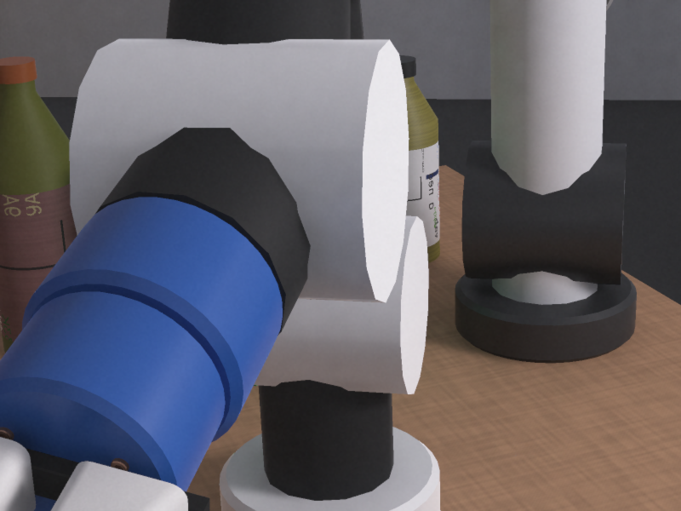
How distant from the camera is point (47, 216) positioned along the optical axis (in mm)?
921

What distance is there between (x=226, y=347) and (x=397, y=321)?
0.269 metres

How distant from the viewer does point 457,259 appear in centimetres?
112.0

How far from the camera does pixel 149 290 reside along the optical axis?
37.0 cm

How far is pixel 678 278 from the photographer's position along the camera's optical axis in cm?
284.1

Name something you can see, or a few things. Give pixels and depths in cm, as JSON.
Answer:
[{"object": "bottle", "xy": [29, 192], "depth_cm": 91.1}]

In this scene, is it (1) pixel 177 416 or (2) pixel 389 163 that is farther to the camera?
(2) pixel 389 163

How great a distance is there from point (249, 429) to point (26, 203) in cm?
23.1

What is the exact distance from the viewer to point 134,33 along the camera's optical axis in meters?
4.536

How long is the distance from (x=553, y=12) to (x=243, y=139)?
46.2 cm

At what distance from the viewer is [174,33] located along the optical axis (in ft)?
1.598

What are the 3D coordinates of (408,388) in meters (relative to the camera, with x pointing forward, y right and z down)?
(0.669, 0.035, 0.069)

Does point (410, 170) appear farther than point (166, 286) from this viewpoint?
Yes

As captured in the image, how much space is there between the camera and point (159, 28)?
4513mm

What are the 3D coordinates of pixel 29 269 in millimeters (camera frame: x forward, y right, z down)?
(931, -223, 10)

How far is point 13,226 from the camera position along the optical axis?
92.0cm

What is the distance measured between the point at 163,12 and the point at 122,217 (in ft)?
13.823

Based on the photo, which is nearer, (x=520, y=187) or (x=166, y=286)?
(x=166, y=286)
